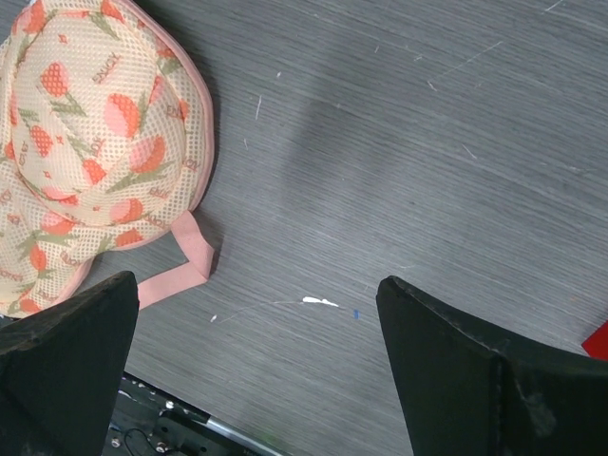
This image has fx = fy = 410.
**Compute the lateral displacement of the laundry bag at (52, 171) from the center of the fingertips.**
Maybe 14.2 centimeters to the left.

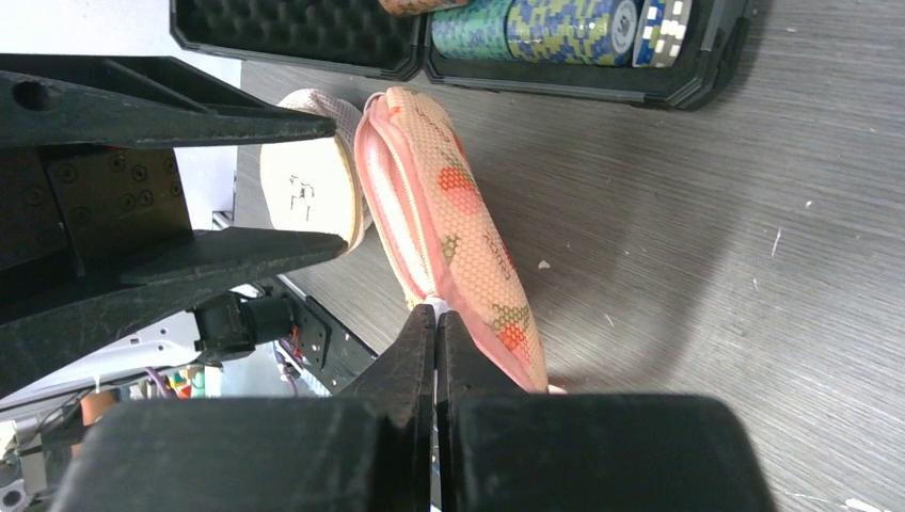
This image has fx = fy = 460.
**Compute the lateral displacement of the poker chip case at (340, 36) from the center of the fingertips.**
Maybe 8.3 centimeters to the left.

